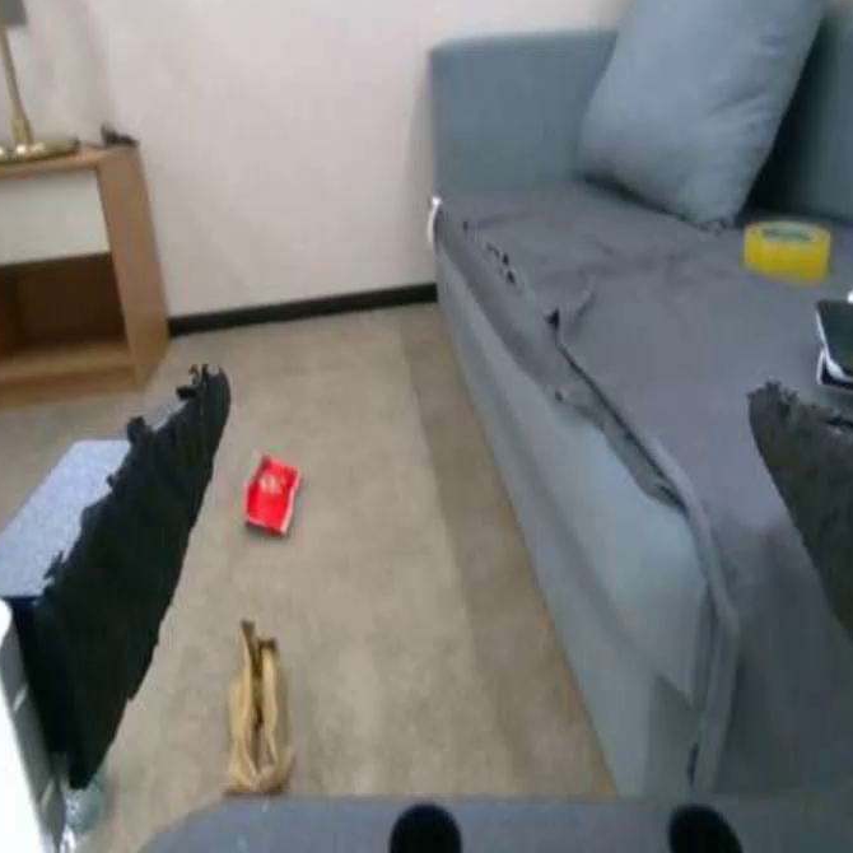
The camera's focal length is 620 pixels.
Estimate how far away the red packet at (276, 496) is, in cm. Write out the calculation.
True size ~ 8.9 cm
Endpoints: (246, 490), (295, 501)
Size in the image = sqrt((295 - 246)**2 + (501 - 490)**2) = 50 px
Depth = focal length * true size / size in the image = 620 * 8.9 / 50 = 110.4 cm
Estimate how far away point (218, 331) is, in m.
1.865
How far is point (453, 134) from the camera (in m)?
1.683
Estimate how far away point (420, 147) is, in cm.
183.4
